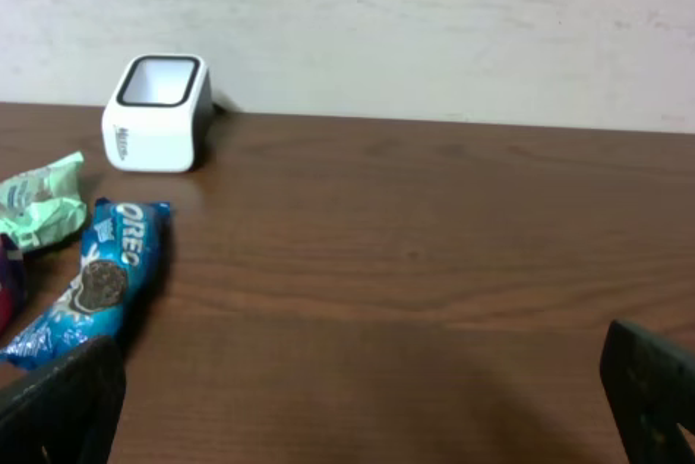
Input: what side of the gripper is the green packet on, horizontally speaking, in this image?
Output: left
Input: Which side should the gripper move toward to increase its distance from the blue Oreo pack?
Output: right
